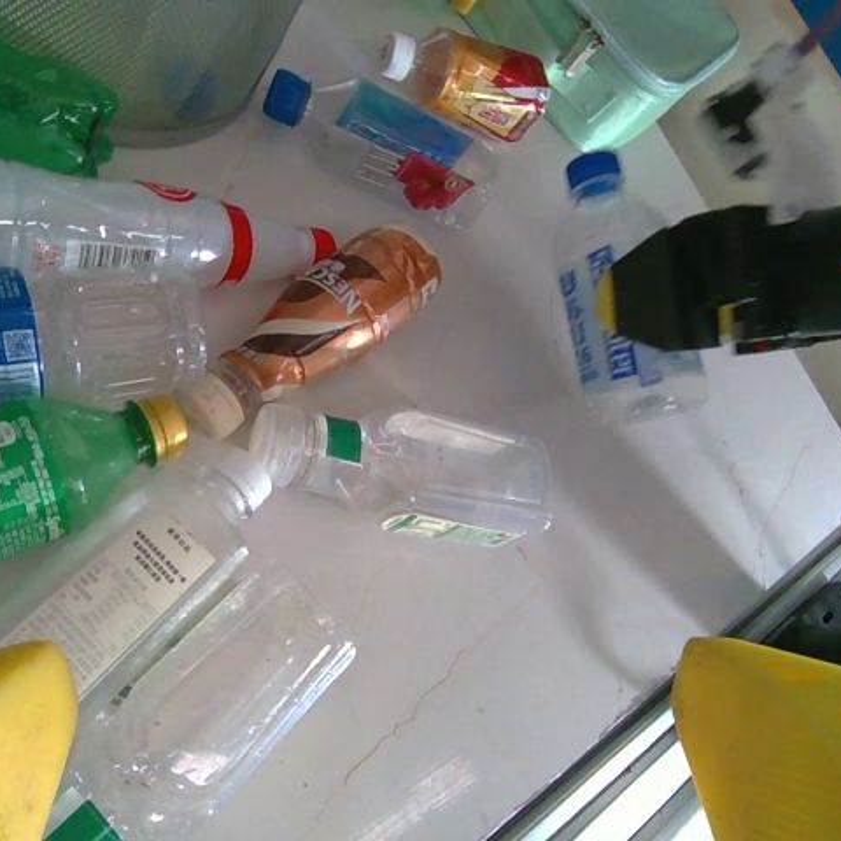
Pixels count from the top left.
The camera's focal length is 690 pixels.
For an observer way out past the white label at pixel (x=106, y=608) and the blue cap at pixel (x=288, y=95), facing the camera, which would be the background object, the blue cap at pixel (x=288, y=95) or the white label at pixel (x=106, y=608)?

The white label.

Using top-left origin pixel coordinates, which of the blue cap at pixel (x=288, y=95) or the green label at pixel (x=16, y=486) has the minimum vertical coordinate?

The blue cap.

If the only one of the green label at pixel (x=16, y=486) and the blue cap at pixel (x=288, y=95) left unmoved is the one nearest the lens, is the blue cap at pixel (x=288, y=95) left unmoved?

No.

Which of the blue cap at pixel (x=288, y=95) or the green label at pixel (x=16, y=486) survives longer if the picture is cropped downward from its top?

The green label.

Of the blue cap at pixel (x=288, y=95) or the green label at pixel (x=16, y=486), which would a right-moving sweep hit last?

The blue cap.

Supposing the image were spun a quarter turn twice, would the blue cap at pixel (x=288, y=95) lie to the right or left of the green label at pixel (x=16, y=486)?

Left.

